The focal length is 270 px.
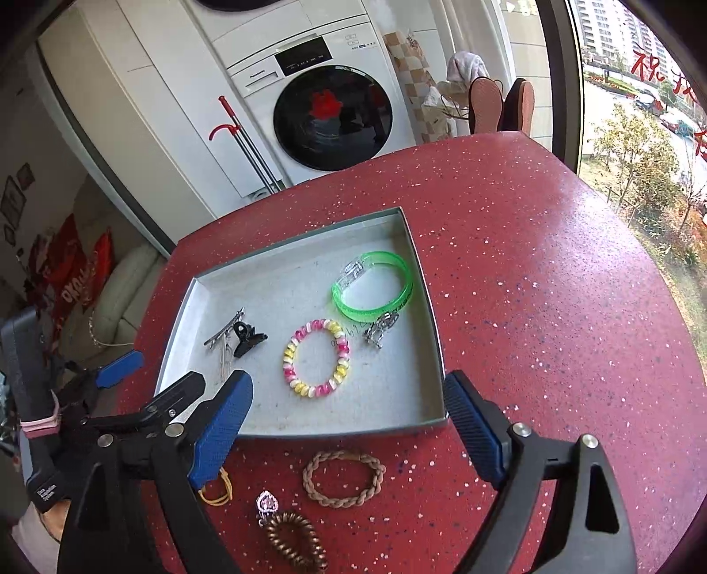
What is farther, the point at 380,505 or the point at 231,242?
the point at 231,242

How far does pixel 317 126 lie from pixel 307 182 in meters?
0.719

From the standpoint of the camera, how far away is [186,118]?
82.9 centimetres

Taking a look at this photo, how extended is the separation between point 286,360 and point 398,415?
108 millimetres

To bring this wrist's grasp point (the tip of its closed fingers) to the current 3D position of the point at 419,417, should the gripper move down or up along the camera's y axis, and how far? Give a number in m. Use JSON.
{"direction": "down", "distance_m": 0.046}

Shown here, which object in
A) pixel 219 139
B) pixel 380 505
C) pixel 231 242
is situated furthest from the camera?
pixel 219 139

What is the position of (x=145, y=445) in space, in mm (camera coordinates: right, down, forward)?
(-65, 46, 61)

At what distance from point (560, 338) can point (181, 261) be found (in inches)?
23.65

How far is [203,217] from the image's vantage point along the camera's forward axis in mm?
940

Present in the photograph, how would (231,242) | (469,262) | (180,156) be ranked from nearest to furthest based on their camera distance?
(469,262) → (231,242) → (180,156)

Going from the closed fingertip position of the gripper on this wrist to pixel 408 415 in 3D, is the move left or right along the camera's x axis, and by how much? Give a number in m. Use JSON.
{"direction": "right", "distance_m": 0.044}

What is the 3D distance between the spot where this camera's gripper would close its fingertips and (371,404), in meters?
0.078

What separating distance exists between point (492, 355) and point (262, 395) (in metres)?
0.199

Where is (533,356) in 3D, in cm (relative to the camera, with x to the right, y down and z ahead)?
(14.3, 4.2, 16.9)

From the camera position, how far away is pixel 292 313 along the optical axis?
27.3 cm

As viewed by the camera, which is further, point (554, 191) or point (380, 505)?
point (554, 191)

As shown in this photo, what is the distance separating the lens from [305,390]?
0.689 ft

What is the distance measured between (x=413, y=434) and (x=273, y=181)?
1021mm

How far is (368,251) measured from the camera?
29.1 cm

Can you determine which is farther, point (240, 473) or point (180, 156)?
point (180, 156)

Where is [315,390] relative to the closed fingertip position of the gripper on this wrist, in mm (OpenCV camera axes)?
(-25, 34, 79)

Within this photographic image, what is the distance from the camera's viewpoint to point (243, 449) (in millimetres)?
207

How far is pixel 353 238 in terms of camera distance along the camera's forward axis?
0.295 metres

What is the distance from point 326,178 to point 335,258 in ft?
0.725

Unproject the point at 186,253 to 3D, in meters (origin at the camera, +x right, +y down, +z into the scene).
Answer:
(-0.325, -0.098, 0.482)

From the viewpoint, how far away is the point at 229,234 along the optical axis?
0.447 m

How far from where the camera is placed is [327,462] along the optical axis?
180 millimetres
